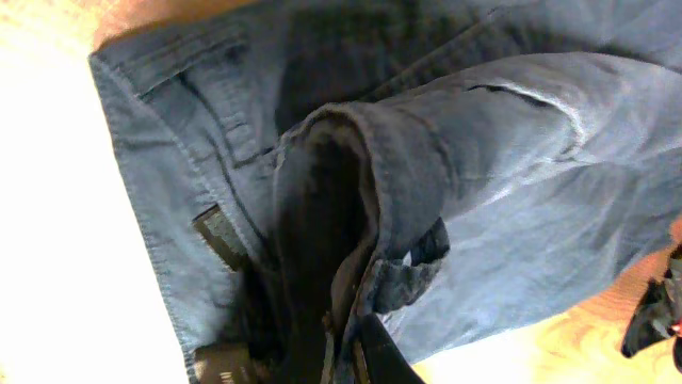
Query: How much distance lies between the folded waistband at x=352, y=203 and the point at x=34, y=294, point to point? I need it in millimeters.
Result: 149
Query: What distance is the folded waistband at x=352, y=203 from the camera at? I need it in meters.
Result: 0.151
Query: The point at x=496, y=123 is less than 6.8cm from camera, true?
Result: no
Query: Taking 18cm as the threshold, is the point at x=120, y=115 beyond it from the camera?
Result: no
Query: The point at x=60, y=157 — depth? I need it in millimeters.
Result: 139
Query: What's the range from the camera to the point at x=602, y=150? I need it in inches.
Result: 8.9
